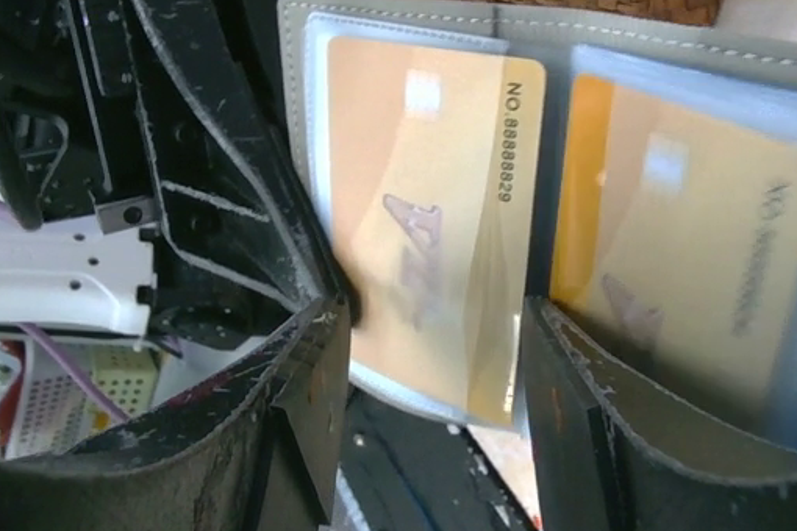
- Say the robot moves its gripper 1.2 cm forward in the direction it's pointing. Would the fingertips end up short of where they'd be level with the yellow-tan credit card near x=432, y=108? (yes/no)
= yes
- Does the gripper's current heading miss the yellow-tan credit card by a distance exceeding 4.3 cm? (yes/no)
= no
